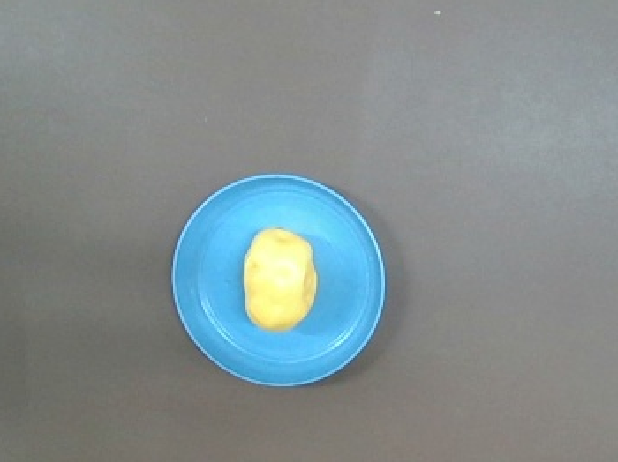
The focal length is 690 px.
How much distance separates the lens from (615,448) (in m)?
0.62

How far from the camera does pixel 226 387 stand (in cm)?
68.8

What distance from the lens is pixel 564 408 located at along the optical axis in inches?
24.66

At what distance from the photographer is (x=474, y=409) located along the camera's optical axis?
0.64 m

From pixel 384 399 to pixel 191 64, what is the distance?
36.5 cm

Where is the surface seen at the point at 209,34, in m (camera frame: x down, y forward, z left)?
(-0.179, 0.665, 0.089)

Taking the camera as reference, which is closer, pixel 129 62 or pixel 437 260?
pixel 437 260

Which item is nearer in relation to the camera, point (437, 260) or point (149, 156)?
point (437, 260)

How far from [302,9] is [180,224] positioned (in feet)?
0.76

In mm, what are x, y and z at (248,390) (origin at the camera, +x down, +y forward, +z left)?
(159, 684, 60)

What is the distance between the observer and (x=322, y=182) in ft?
2.15

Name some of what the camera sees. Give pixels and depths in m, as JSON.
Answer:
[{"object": "potato", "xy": [278, 281], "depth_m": 0.615}]

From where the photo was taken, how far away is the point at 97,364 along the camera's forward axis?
2.333 feet

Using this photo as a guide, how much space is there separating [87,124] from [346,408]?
368 mm

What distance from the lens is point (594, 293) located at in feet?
2.01

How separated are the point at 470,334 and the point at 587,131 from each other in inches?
8.57

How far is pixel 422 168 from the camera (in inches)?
25.06
